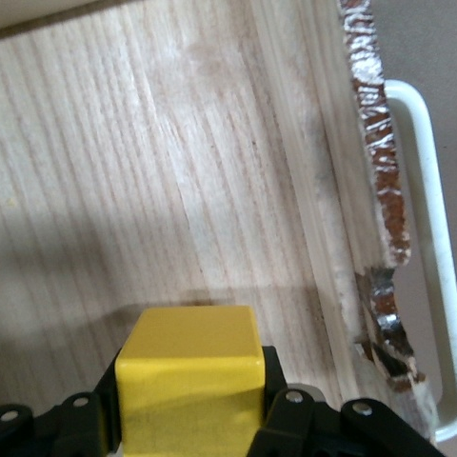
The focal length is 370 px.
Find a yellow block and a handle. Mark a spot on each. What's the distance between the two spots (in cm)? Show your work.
Yellow block: pixel (190, 367), depth ≈ 11.8 cm
Handle: pixel (406, 102), depth ≈ 13.6 cm
Gap in the image plane ≈ 12.1 cm
Depth gap = 13.6 − 11.8 = 1.8 cm
Straight-line distance = √(gap in the image plane² + depth gap²) = √(12.1² + 1.8²) = 12.2 cm
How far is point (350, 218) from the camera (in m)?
0.131
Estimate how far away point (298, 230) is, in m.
0.175
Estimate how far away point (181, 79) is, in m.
0.161
